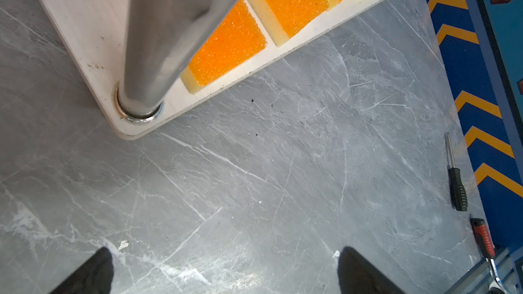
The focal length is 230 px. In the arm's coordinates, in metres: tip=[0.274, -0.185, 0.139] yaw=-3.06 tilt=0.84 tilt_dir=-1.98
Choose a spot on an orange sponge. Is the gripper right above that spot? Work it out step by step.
Orange sponge: at (236, 41)
Where the gripper would land: (158, 224)
Error right in the image ~ 0.027 m
Error up in the image ~ 0.126 m
Image right, in the arm's axes = (cos(yaw), sin(yaw)) = (cos(-3.06), sin(-3.06)) = (-0.997, -0.082)
Image up, in the arm's axes = (-sin(yaw), cos(yaw)) = (0.082, -0.997)
Move = error right * image right + error up * image up = 0.027 * (-0.997, -0.082) + 0.126 * (0.082, -0.997) = (-0.017, -0.128) m
New position = tip + move = (0.274, -0.185) + (-0.017, -0.128) = (0.257, -0.313) m
Distance to move = sqrt((-0.017)**2 + (-0.128)**2) = 0.129 m
Lined up (within 0.02 m)? 0.129 >= 0.02, so no
